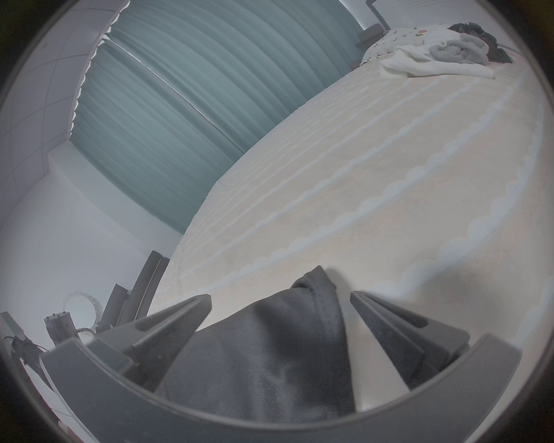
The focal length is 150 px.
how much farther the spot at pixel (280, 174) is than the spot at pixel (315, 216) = 0.147 meters
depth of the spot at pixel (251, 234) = 0.250 meters
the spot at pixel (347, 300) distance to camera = 0.095 meters
